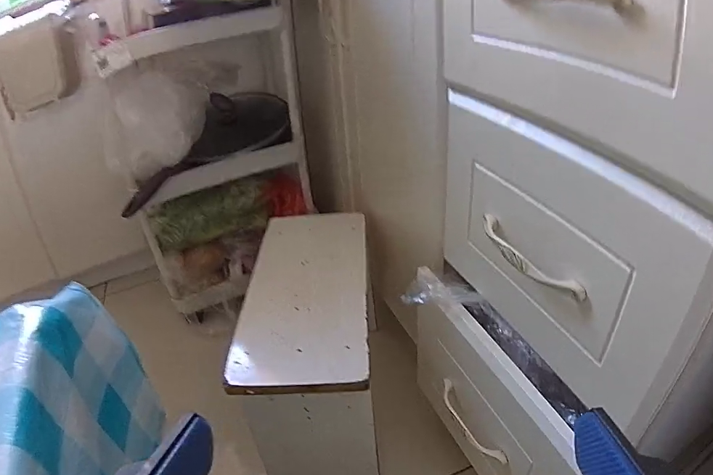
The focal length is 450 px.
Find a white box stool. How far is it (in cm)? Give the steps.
Location: (299, 352)
Edge pixels: (227, 356), (367, 347)
Span in pixels = √((367 - 227)² + (356 - 347)²) = 140 px
Physical span ≈ 16.9 cm
Depth = focal length × physical span / span in pixels = 450 × 16.9 / 140 = 54.3 cm
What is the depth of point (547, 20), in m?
0.263
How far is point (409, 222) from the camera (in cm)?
63.8
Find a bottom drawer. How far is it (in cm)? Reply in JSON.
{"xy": [509, 430], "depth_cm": 44.5}
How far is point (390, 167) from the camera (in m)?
0.634
